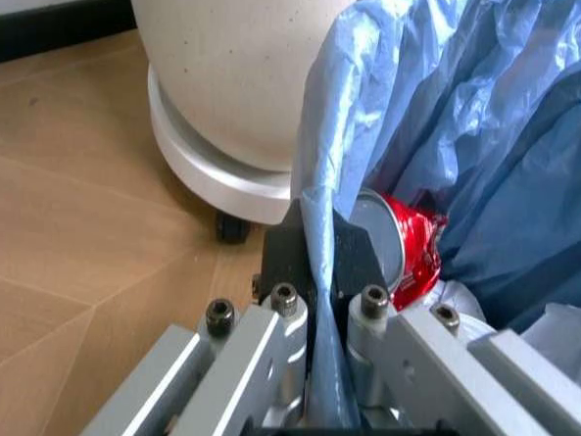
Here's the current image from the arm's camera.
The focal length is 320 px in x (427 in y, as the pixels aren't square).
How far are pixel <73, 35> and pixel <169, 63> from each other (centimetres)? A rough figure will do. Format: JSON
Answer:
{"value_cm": 43}
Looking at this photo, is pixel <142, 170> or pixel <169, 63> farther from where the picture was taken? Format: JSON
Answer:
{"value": "pixel <142, 170>"}
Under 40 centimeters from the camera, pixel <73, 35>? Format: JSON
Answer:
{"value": false}
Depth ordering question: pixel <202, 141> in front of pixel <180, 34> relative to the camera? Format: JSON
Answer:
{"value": false}
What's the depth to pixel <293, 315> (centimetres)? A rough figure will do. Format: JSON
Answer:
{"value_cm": 9}
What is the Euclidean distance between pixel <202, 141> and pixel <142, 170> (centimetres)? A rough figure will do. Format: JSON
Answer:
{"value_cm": 16}
